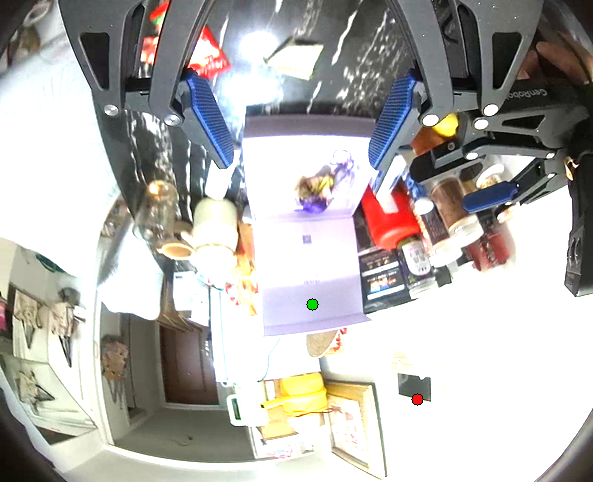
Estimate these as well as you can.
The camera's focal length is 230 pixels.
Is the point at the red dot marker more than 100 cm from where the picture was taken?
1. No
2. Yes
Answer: 1.
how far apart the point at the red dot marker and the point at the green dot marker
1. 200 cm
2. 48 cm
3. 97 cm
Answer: 2.
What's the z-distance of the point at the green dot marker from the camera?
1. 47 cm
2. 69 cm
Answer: 1.
